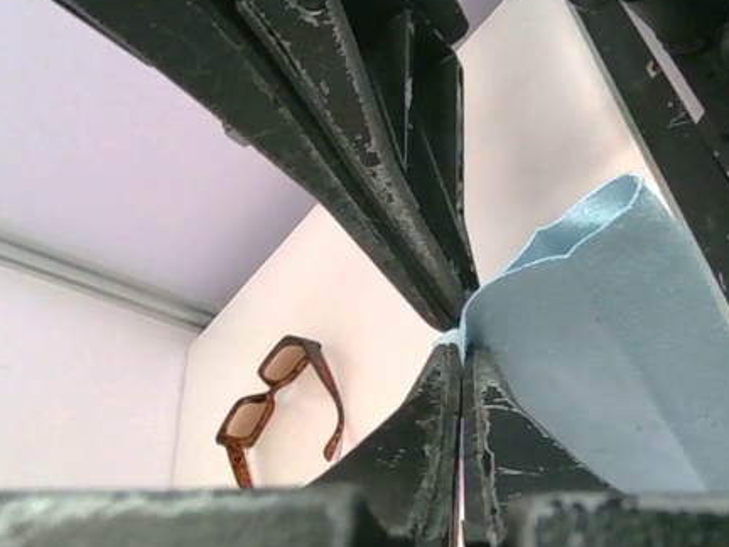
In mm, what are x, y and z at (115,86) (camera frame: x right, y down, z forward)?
(-262, -200, 826)

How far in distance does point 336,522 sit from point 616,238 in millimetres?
106

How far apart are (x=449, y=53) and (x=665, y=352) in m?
0.11

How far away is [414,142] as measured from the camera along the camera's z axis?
0.18m

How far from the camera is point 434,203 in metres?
0.17

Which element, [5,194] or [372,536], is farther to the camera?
[5,194]

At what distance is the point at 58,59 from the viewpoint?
31.56 inches

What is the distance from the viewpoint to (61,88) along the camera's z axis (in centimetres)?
82.5

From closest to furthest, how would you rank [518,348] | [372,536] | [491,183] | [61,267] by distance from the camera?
[372,536]
[518,348]
[491,183]
[61,267]

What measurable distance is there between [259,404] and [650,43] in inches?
19.60

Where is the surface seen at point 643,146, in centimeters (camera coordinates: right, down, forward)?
(18.8, -8.6, 46.9)

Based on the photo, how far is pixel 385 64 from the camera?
0.18 m

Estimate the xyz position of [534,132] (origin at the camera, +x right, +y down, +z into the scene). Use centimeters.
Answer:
(13.7, -11.3, 57.3)

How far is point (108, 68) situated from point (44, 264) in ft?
0.98

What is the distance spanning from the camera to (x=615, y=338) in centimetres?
13.4

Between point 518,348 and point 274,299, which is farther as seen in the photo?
point 274,299

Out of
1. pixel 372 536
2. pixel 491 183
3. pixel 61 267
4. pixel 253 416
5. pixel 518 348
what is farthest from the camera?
pixel 61 267

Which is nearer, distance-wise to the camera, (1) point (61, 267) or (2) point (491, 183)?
(2) point (491, 183)

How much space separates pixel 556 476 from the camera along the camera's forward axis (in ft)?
0.26

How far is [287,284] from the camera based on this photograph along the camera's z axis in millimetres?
859

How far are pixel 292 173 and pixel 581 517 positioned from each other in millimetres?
137

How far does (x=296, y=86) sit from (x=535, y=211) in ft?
1.32

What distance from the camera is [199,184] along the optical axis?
3.031 feet
